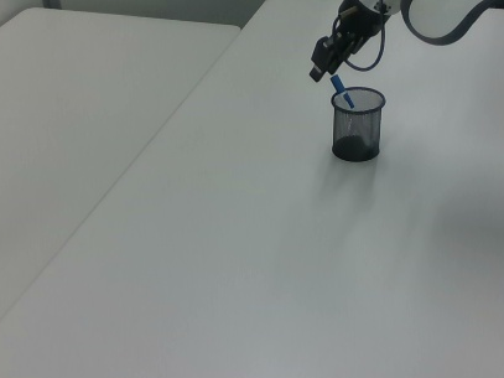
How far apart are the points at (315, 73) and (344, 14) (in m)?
0.13
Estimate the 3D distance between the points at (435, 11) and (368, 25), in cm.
18.5
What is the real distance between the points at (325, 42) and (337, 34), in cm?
2.7
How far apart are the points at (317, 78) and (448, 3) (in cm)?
33.5
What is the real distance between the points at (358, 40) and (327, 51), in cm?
7.4
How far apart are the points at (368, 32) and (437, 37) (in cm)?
18.0
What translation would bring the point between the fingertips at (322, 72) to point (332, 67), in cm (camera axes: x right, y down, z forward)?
1.7, -0.9, 0.3
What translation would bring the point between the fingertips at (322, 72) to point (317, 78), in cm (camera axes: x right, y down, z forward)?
-1.1, 1.4, -2.0
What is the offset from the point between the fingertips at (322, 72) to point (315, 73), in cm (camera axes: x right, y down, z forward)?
-1.6, 0.7, -2.7
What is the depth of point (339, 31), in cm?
118.8
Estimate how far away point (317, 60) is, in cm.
122.9
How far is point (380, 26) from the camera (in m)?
1.17
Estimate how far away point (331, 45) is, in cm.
119.1
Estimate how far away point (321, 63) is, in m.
1.22
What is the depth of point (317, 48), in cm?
120.3
